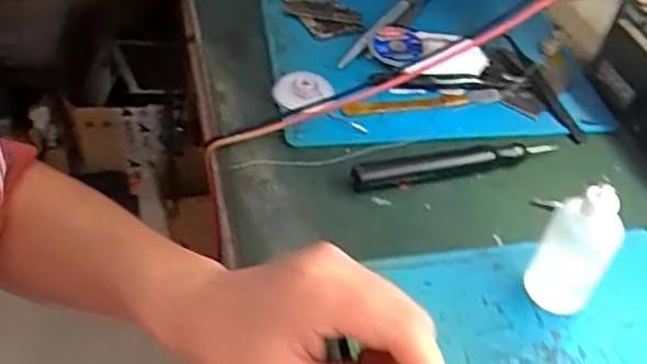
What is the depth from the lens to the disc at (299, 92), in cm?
49.8
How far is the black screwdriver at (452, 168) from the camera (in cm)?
45.3
